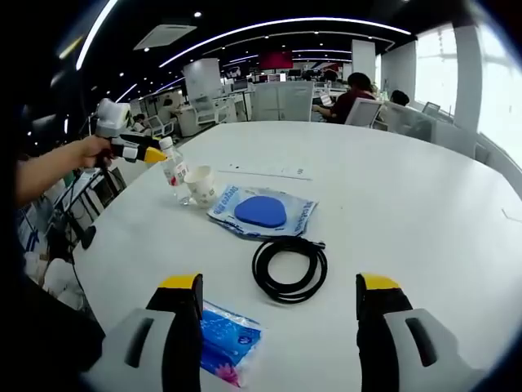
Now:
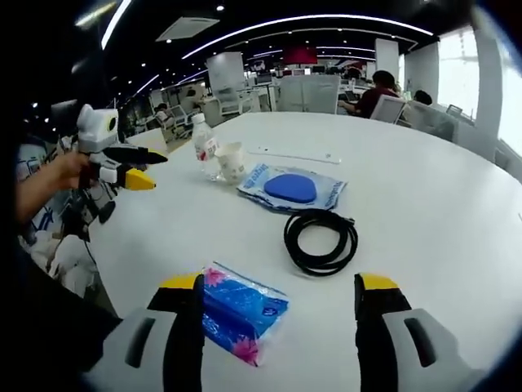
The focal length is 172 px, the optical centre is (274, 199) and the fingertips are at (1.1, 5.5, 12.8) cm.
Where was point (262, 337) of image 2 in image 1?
[238, 365]
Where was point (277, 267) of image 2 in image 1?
[249, 297]
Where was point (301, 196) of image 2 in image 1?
[271, 220]
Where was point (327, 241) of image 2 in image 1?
[297, 267]
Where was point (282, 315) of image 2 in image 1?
[256, 344]
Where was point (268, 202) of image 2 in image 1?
[238, 228]
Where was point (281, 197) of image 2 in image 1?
[251, 222]
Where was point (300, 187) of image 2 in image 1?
[270, 210]
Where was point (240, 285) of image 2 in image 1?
[215, 316]
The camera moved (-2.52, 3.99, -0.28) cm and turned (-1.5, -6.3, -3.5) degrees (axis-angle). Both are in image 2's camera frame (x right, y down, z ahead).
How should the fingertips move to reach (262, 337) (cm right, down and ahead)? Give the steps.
Match in image 1: (238, 365)
Lens distortion: too large to triangulate
Depth ≈ 16.0 cm
Right of the camera ≈ -1.5 cm
Down from the camera ≈ 16.9 cm
From the fingertips = (right, down, depth) - fingertips = (-1.5, 16.9, 16.0) - (1.1, 5.5, 12.8) = (-2.6, 11.4, 3.2) cm
Between the fingers? no
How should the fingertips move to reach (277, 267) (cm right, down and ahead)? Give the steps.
Match in image 1: (249, 297)
Lens distortion: too large to triangulate
Depth ≈ 23.9 cm
Right of the camera ≈ 0.5 cm
Down from the camera ≈ 10.0 cm
From the fingertips = (right, down, depth) - fingertips = (0.5, 10.0, 23.9) - (1.1, 5.5, 12.8) = (-0.6, 4.5, 11.1) cm
Between the fingers? no
